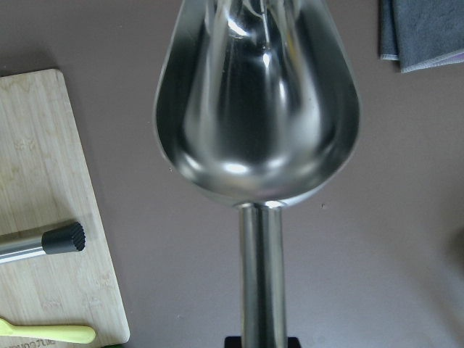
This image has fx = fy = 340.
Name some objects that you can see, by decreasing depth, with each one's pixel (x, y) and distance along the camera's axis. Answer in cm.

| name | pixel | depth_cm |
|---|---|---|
| yellow-green spatula | [78, 334] | 40.0 |
| dark gray cloth | [428, 33] | 38.4 |
| wooden cutting board | [46, 184] | 36.6 |
| metal muddler | [69, 238] | 35.3 |

